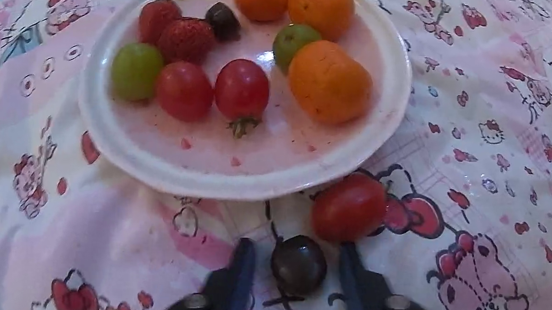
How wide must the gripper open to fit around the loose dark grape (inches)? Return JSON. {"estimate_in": 0.9}
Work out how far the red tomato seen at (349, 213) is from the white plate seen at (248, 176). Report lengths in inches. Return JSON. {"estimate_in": 1.8}
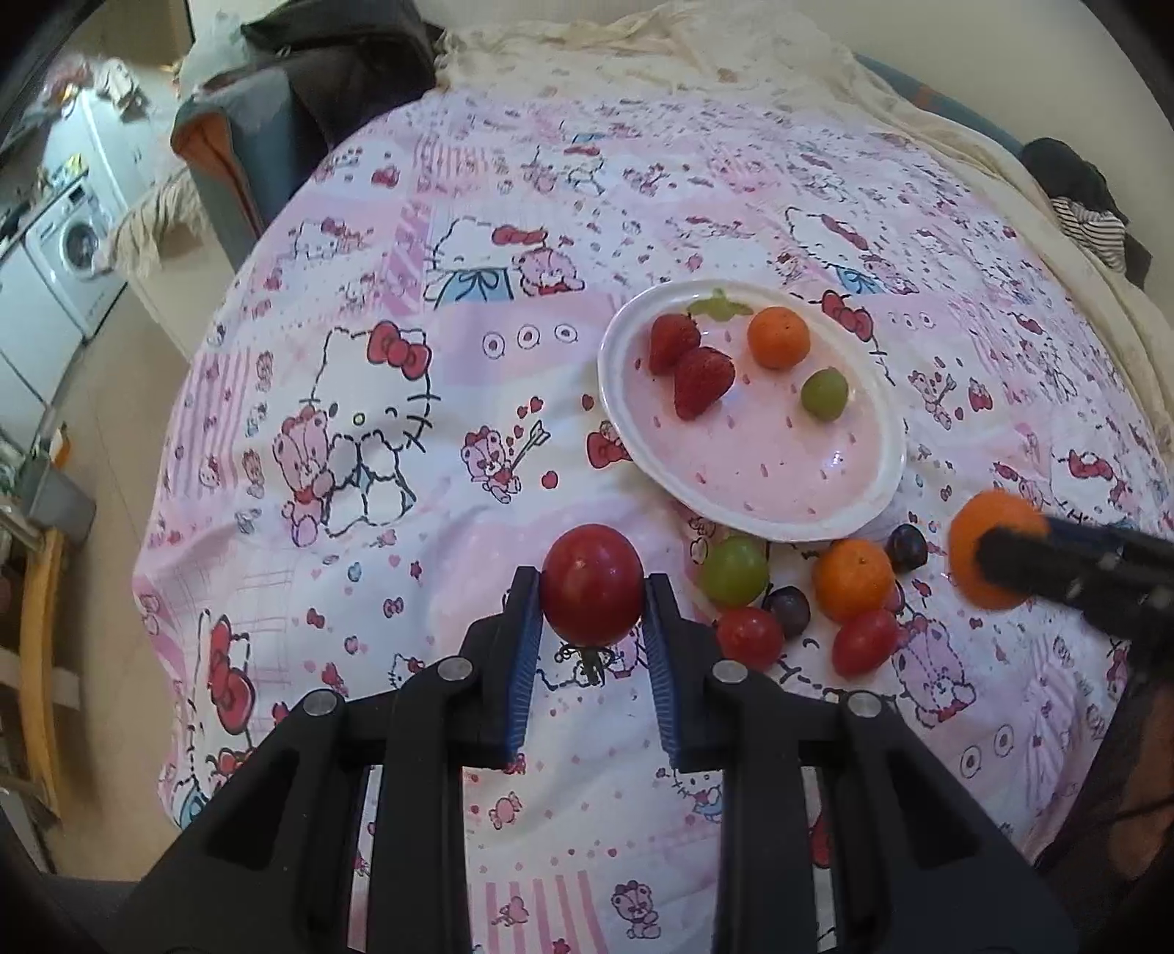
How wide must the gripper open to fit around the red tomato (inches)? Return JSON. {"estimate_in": 1.1}
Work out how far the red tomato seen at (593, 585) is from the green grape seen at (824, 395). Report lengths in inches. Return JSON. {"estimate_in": 8.5}
